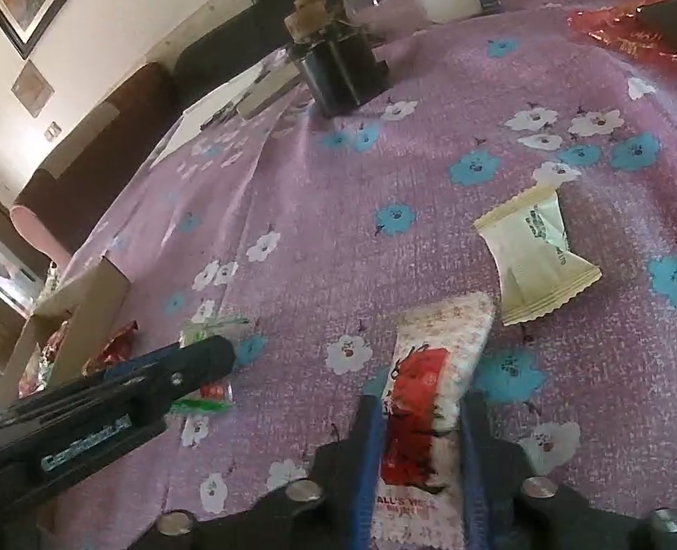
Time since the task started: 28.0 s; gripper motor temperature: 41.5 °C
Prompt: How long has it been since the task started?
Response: It has been 28.0 seconds since the task started.

Prompt: Measure the red label at pixel (x=430, y=396) to the cream packet at pixel (x=538, y=253), straight line. Report lengths in metres. Answer in a sentence.
Response: Going straight from the red label at pixel (x=430, y=396) to the cream packet at pixel (x=538, y=253) covers 0.059 m.

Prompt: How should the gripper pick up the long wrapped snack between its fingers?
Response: Close the fingers gently on its sides so that the contents aren't crushed.

Prompt: From where this photo was taken, how far away is the red label at pixel (x=430, y=396) in metres? Answer in a sentence.
Response: The estimated depth of the red label at pixel (x=430, y=396) from the camera is 0.109 m.

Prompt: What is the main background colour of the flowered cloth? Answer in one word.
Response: Purple

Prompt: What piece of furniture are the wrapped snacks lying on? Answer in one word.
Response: Table

